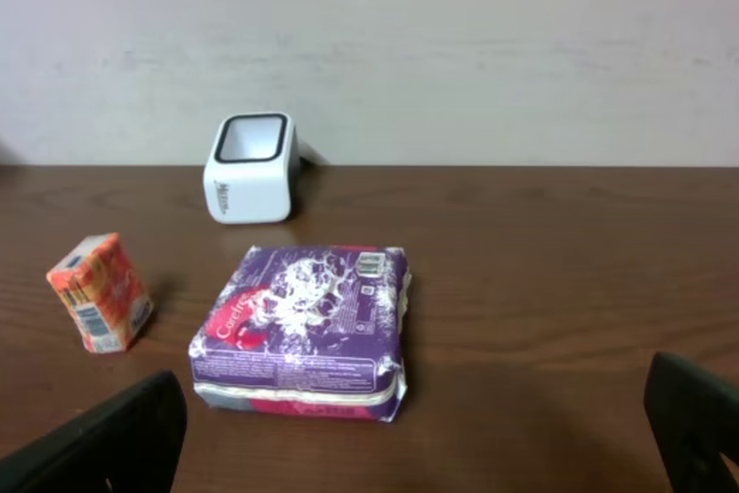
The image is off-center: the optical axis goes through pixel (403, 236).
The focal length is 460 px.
- Identify the white scanner and give its position relative to the camera as x, y, z in mm, using the axes x right, y down, z forward.
= (-153, -75, 465)
